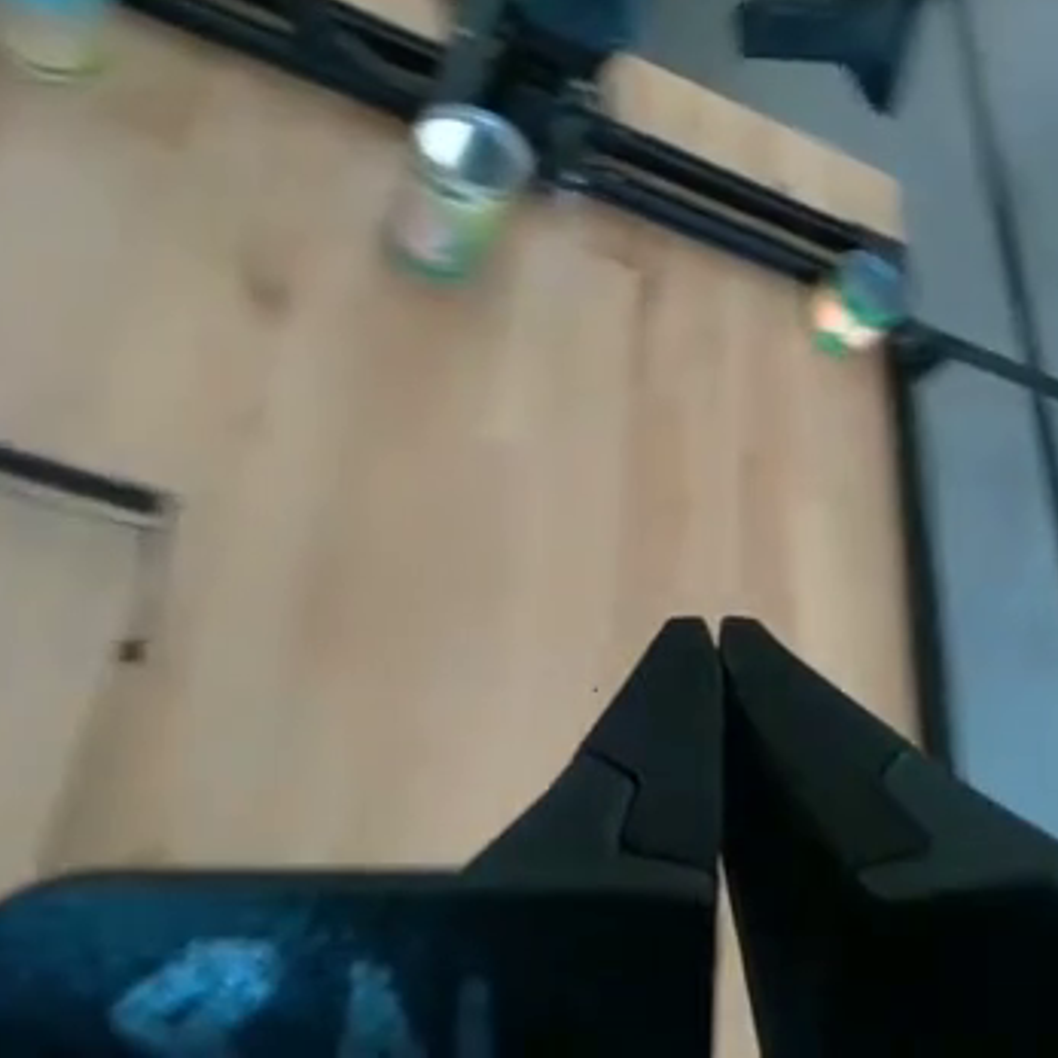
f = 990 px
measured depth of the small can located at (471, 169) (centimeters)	61.7
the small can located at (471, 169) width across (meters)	0.064
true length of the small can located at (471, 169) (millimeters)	113
